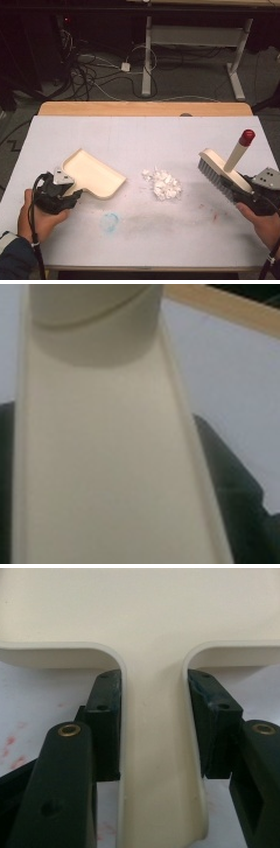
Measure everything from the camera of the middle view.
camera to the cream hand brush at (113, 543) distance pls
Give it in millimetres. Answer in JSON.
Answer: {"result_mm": 74}
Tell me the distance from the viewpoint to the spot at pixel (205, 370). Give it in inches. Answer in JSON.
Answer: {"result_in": 14.2}
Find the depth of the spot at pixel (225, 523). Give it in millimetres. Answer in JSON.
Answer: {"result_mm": 82}
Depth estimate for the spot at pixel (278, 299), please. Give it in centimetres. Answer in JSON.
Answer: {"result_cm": 173.3}
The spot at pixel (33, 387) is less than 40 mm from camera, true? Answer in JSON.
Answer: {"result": false}
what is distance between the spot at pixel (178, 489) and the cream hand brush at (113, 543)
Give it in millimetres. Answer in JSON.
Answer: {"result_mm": 14}
